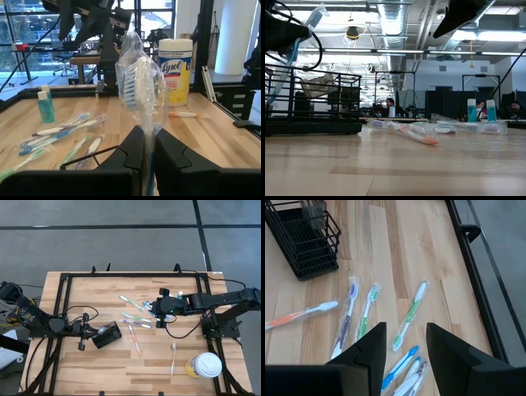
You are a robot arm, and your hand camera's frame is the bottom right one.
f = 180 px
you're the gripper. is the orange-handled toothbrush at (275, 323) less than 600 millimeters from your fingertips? yep
